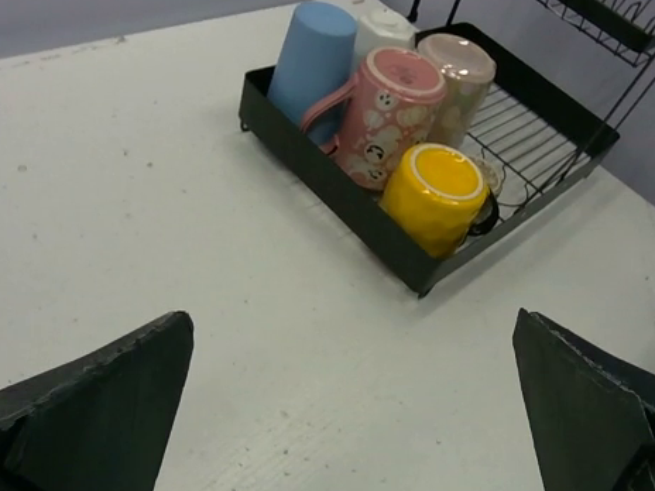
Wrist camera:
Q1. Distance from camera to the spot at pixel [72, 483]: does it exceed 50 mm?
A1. yes

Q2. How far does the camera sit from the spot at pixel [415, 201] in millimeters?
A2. 466

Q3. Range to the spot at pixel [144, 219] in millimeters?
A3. 514

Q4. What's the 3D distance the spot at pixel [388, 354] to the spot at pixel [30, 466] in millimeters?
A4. 406

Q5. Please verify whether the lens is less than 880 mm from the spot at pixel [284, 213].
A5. yes

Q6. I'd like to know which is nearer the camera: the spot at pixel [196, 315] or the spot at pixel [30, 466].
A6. spot at pixel [30, 466]

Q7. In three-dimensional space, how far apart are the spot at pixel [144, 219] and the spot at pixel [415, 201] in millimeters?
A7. 245

